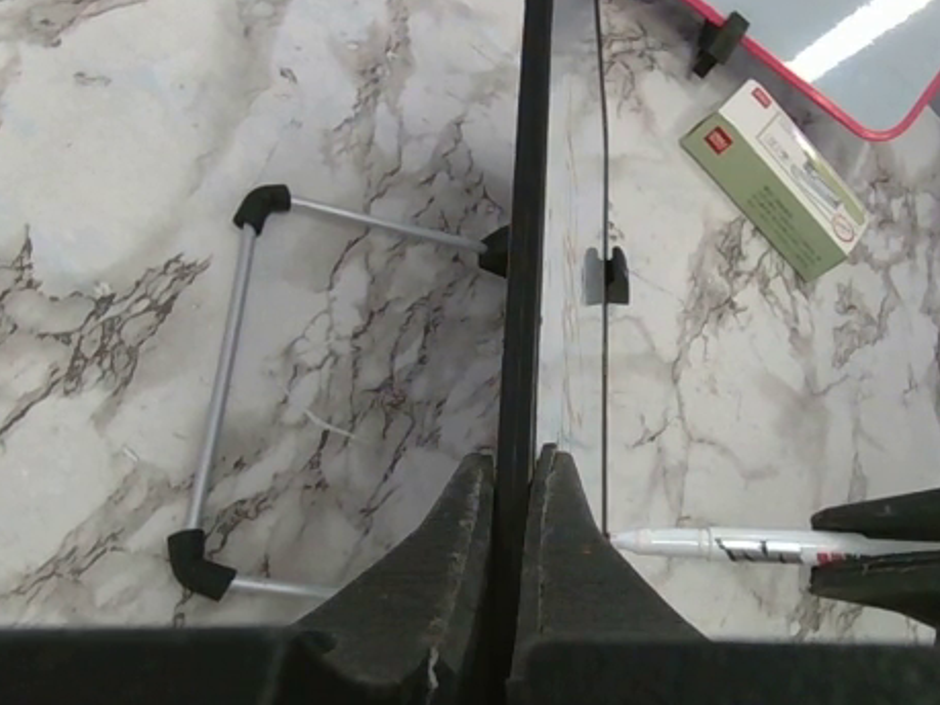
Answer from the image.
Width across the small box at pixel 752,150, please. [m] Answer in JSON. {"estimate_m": 0.053}
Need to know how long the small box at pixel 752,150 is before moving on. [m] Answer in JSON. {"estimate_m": 0.106}
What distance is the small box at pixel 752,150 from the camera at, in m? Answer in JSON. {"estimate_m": 0.488}
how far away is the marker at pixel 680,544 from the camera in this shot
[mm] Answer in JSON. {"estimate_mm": 257}
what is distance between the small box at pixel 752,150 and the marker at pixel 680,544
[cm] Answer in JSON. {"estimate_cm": 29.5}
